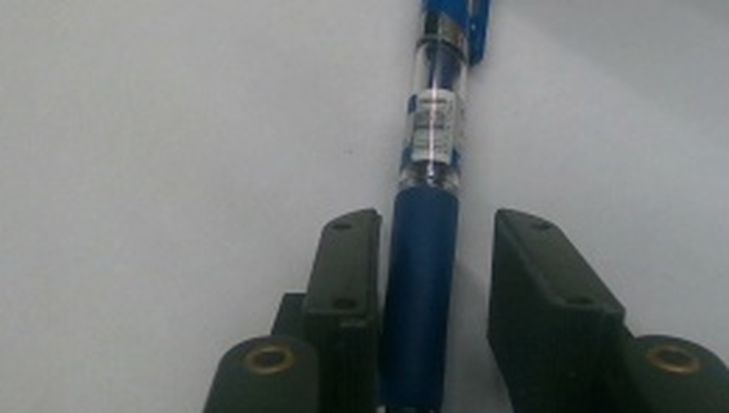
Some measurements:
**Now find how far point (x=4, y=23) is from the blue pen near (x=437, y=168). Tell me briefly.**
My estimate is 10.9 cm.

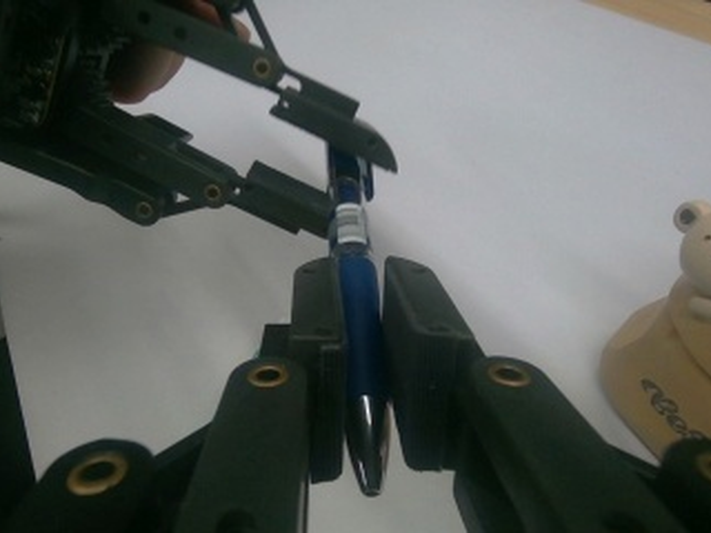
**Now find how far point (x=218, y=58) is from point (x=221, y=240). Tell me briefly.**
My estimate is 16.0 cm.

